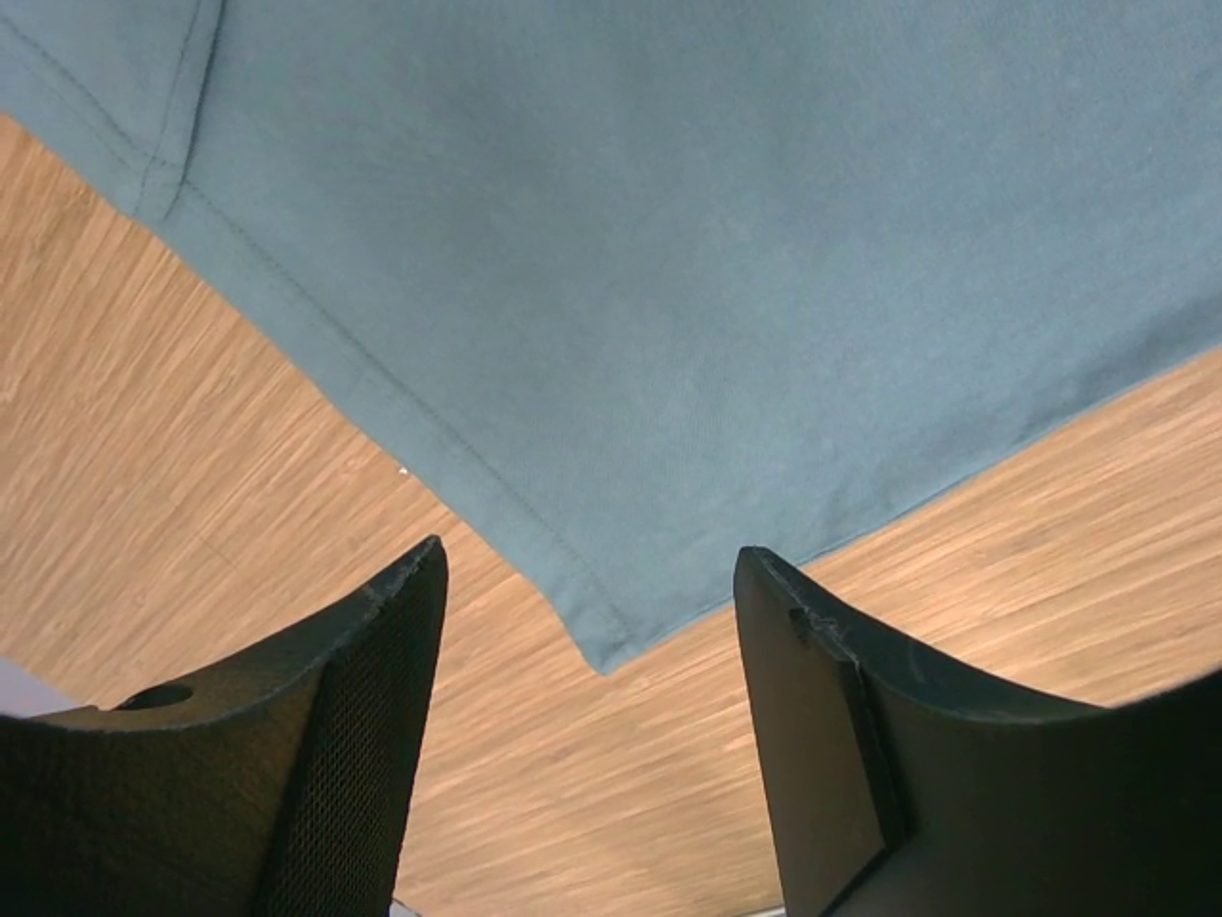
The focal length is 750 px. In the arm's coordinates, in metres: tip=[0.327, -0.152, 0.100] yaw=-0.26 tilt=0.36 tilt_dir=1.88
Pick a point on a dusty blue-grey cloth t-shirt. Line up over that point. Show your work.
Dusty blue-grey cloth t-shirt: at (680, 281)
Going straight down, the gripper lands at: (656, 367)
Error right in the image ~ 0.006 m
Error up in the image ~ 0.028 m
Image right, in the arm's axes = (cos(yaw), sin(yaw)) = (cos(-0.26), sin(-0.26)) = (0.966, -0.257)
Image up, in the arm's axes = (-sin(yaw), cos(yaw)) = (0.257, 0.966)
Move = error right * image right + error up * image up = 0.006 * (0.966, -0.257) + 0.028 * (0.257, 0.966) = (0.013, 0.026) m
New position = tip + move = (0.327, -0.152) + (0.013, 0.026) = (0.340, -0.126) m
Length of the move = sqrt(0.013**2 + 0.026**2) = 0.029 m
Lined up to begin with (within 0.02 m)? 0.029 >= 0.02, so no
